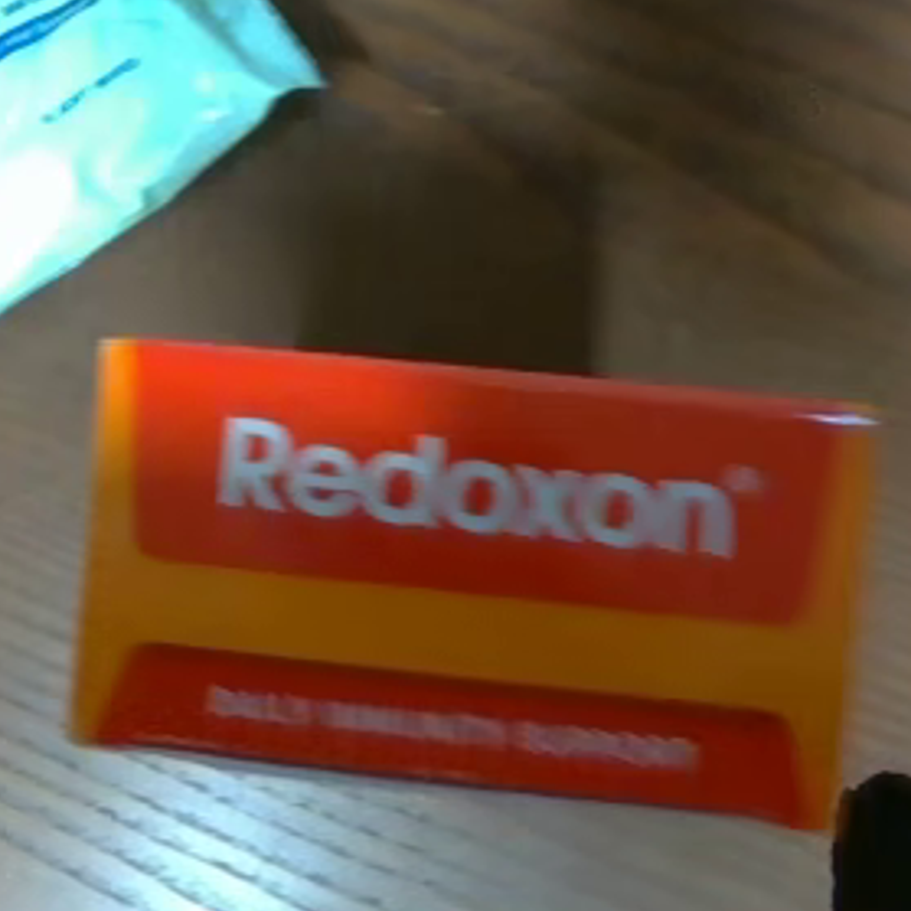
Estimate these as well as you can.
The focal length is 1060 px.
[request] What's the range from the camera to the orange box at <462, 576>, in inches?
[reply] It's roughly 3.6 inches from the lens.
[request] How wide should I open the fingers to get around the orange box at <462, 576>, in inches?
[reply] Just about 1.4 inches.
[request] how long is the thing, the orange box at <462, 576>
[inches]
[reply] About 2.6 inches.
